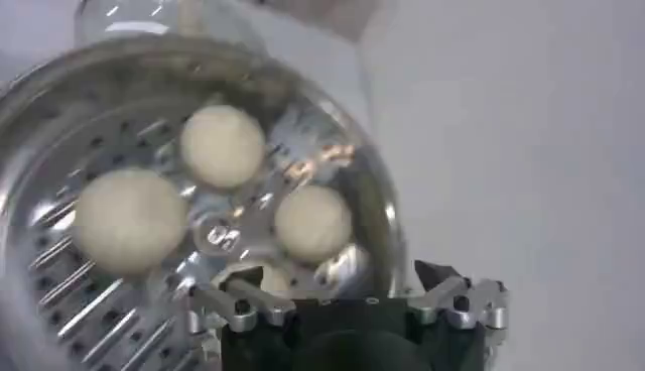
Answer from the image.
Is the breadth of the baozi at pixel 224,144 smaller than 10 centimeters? yes
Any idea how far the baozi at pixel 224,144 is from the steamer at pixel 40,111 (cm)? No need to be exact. 12 centimeters
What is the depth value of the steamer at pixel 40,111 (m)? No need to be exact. 0.22 meters
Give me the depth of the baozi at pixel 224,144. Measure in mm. 271 millimeters
